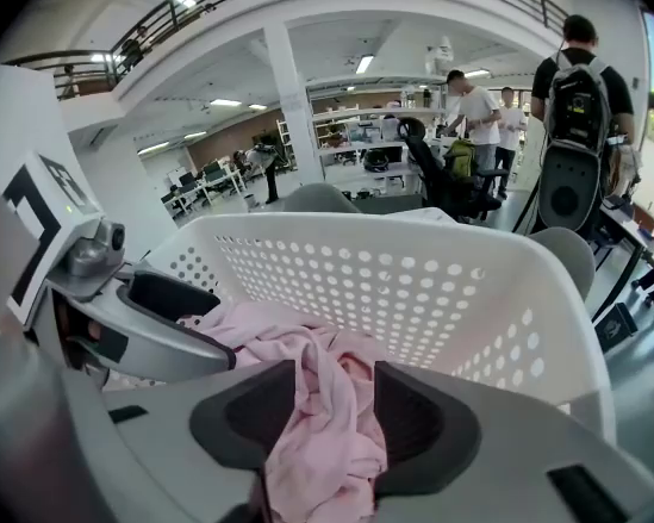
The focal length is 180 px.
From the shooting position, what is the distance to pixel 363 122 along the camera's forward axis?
191.4 cm

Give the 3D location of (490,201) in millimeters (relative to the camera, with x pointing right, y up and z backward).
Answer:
(1234, 476, -1051)

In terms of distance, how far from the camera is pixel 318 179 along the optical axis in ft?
7.658

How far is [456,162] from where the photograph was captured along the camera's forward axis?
141.4cm

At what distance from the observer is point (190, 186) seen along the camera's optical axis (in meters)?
4.992

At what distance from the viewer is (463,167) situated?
143.8 centimetres

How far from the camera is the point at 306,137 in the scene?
1980 millimetres

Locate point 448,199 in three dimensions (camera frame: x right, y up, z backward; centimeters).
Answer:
(92.4, 48.8, -118.7)

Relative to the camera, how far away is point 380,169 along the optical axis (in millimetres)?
2354

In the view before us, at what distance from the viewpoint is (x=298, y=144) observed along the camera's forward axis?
2042 mm

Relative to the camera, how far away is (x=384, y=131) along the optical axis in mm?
1998

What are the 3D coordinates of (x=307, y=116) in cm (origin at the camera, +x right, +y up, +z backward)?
(-24.1, 174.8, -185.1)
